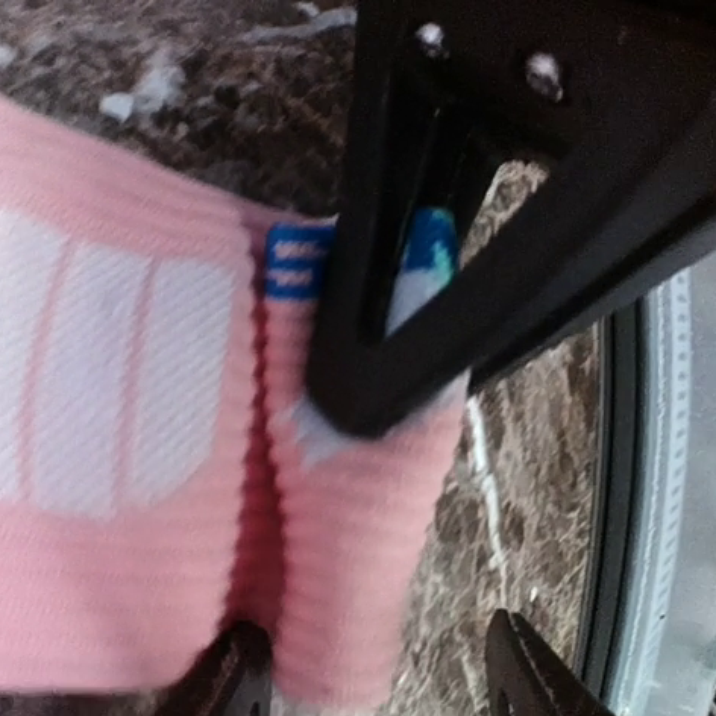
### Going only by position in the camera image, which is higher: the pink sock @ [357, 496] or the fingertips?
the pink sock @ [357, 496]

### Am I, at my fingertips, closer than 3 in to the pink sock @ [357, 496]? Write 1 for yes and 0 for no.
1

